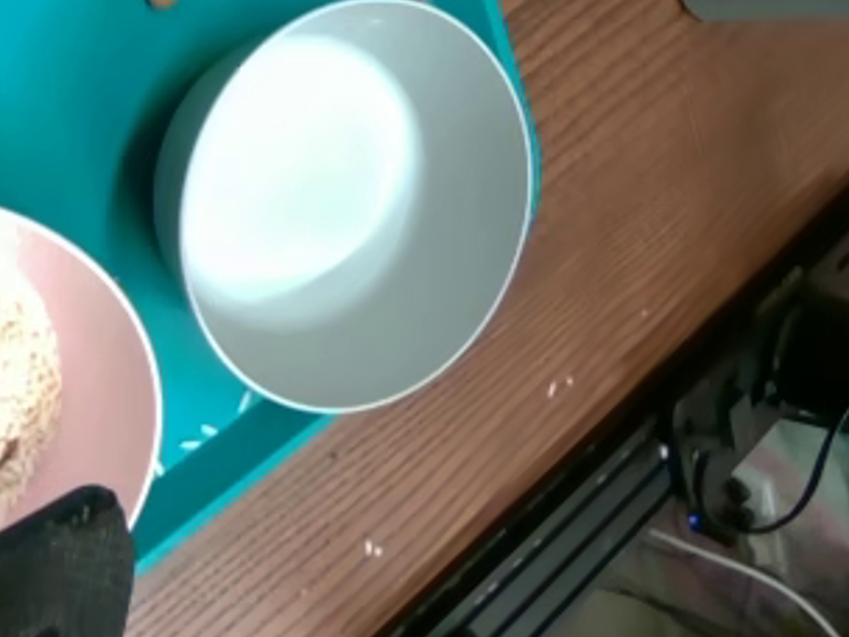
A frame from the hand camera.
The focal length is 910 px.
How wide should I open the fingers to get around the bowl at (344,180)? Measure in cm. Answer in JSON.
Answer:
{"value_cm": 11.6}
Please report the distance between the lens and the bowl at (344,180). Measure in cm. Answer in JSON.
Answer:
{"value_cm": 30.4}
